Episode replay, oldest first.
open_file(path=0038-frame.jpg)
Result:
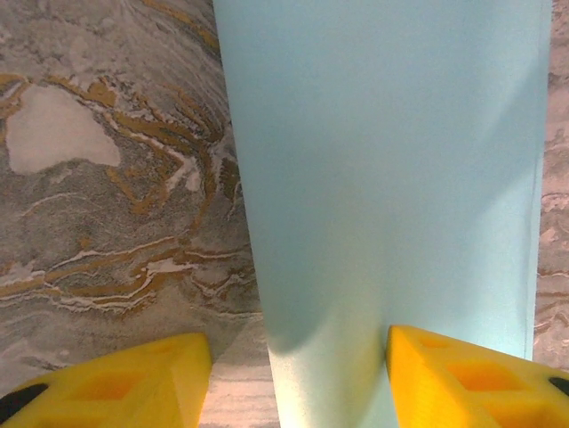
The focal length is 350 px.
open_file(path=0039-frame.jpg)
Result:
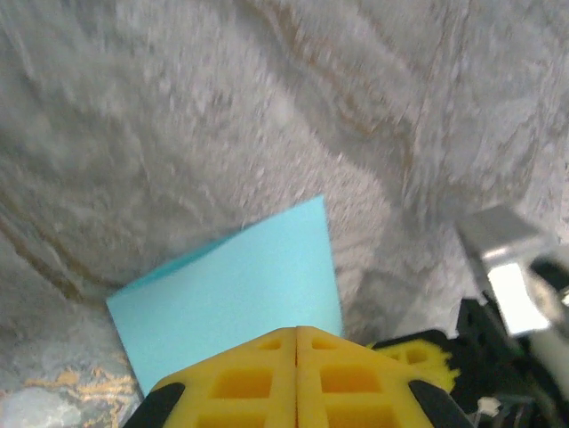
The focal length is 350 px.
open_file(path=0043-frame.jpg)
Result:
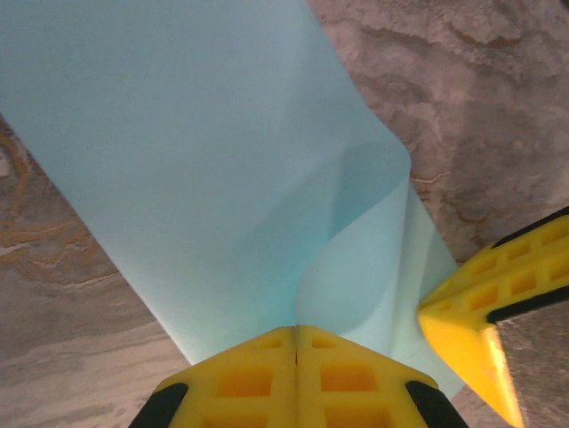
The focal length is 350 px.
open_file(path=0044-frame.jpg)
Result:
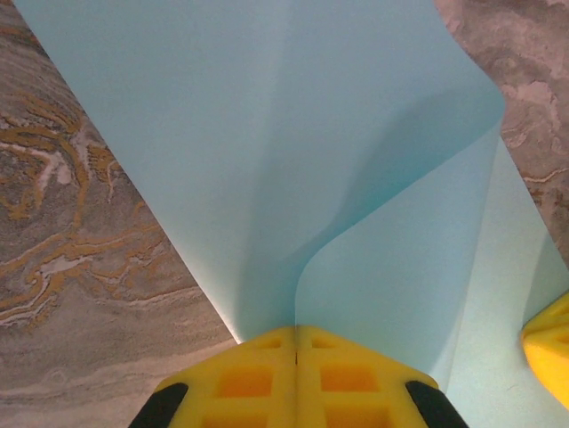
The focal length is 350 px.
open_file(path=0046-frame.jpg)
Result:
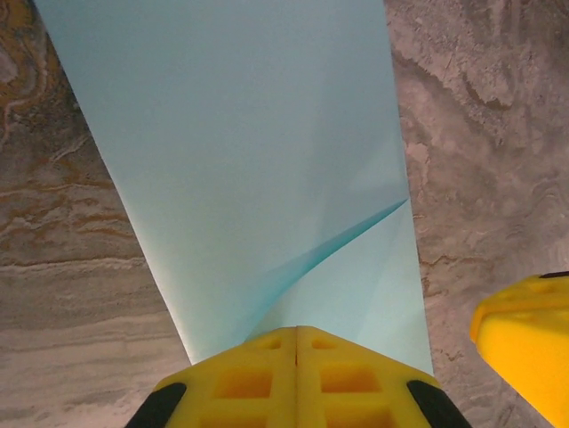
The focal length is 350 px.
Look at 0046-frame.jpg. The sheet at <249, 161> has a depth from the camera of 4.0 inches.
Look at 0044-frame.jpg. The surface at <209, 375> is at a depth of 2.6 inches.
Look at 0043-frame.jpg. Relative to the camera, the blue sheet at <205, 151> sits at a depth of 4.3 inches.
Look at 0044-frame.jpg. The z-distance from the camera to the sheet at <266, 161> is 3.6 inches.
